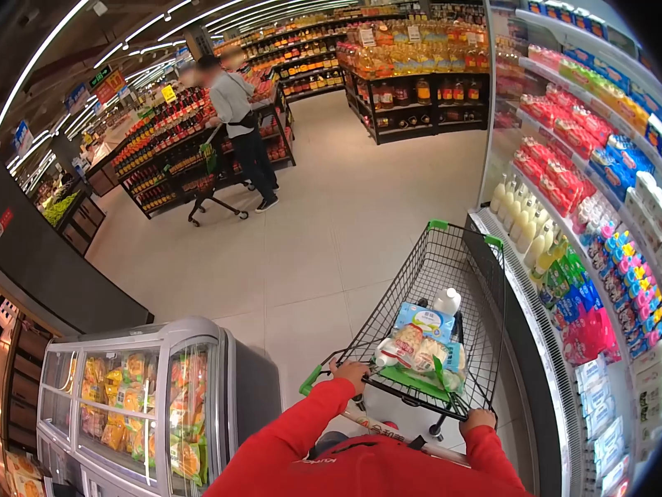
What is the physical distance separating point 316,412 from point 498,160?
144.1 cm

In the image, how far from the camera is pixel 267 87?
7.450 ft

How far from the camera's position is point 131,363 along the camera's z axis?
3.085ft

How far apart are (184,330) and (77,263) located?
5.487 ft

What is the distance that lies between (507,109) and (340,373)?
11.618 feet

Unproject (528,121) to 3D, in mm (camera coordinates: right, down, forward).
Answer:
(962, -617, 836)

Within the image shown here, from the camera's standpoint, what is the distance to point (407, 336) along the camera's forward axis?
37.29 inches

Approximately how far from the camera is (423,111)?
2.547 m

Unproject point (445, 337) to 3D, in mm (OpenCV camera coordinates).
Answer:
(486, 364, 948)

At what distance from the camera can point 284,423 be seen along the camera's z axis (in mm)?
377

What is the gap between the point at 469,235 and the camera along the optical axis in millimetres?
1709

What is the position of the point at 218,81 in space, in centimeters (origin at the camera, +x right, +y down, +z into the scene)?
(-79.3, -125.2, 145.9)

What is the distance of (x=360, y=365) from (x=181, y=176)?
303.8 centimetres

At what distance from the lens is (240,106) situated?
174.5 cm

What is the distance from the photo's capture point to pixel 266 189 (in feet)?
8.451

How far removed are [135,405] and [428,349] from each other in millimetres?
1397

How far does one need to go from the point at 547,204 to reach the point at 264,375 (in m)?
1.757

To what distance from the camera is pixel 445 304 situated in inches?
36.62
